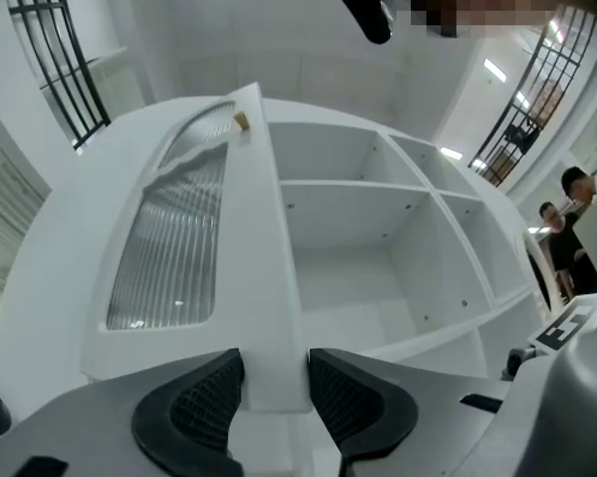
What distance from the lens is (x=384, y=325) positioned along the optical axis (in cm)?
44.3

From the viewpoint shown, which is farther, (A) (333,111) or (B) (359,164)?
(A) (333,111)

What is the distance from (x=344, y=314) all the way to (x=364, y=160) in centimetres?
55.1

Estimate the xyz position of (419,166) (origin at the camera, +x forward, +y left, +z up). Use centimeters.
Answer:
(69.7, -51.3, 31.0)

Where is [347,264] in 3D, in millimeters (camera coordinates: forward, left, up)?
(533, -147, -76)

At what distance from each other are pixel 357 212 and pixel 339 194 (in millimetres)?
86

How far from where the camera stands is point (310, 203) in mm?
391

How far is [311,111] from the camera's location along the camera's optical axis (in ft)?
4.259

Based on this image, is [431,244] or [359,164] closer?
[431,244]

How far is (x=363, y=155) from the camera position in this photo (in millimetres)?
650

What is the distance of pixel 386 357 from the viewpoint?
0.633 ft

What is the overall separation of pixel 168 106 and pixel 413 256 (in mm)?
2230

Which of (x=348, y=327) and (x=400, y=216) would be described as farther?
(x=400, y=216)

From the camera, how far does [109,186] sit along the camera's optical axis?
1.960 feet

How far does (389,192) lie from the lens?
0.403 meters

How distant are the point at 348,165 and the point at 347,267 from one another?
0.393m

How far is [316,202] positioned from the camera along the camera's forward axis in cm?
39.1
